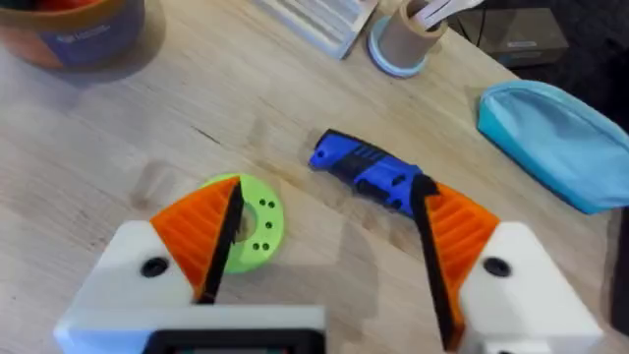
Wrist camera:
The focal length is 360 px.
<question>How far is the green disc at [257, 226] to the tan cup at [408, 39]? (in centimetres) Answer in a sentence.</question>
<answer>The tan cup at [408, 39] lies at a distance from the green disc at [257, 226] of about 25.5 cm.</answer>
<question>Depth estimate for the green disc at [257, 226], please. (in centimetres) Answer in a sentence.</question>
<answer>The green disc at [257, 226] is at a depth of 32.6 cm.</answer>
<question>Compare the depth of the blue screwdriver at [364, 169] and the light blue pouch at [555, 143]; which is closer to the camera? Answer in a sentence.</question>
<answer>Checking the blue screwdriver at [364, 169] against the light blue pouch at [555, 143], the one with less depth is the blue screwdriver.</answer>
<question>What is the depth value of the tan cup at [408, 39]? (in centimetres) Answer in a sentence.</question>
<answer>The tan cup at [408, 39] lies at roughly 39.1 cm from the camera.</answer>
<question>How far apart are pixel [546, 322] and the blue screwdriver at [364, 169] in real space, point to point? (in centimetres) Answer in a sentence.</question>
<answer>As the crow flies, pixel [546, 322] to the blue screwdriver at [364, 169] is 26.5 cm.</answer>
<question>How far does pixel [89, 58] lie from the point of view of this shot? (in centimetres) Tell me briefly.</question>
<answer>The z-distance from the camera to pixel [89, 58] is 30.1 cm.</answer>
<question>Need depth of pixel [298, 70] from the camera. (in centimetres) Tell me briefly.</question>
<answer>In camera coordinates, pixel [298, 70] has a depth of 40.2 cm.</answer>
